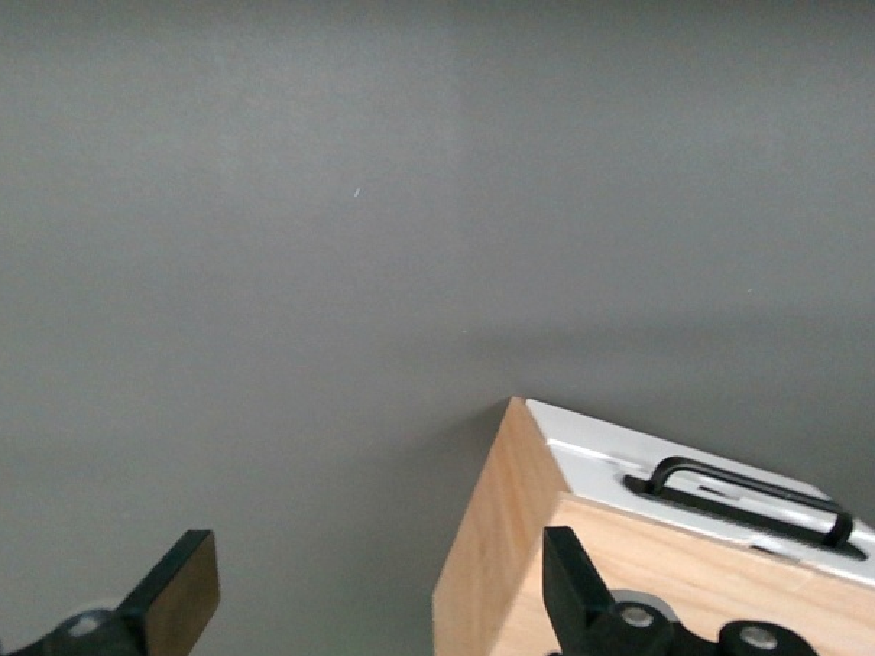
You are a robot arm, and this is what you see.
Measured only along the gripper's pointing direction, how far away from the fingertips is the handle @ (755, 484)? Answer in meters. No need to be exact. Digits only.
0.27
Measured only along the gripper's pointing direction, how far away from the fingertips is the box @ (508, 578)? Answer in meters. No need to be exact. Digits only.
0.25
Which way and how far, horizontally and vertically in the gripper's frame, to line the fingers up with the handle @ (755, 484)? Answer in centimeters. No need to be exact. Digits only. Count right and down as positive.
28, 6
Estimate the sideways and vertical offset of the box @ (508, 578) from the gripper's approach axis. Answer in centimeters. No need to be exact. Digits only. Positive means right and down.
8, 13
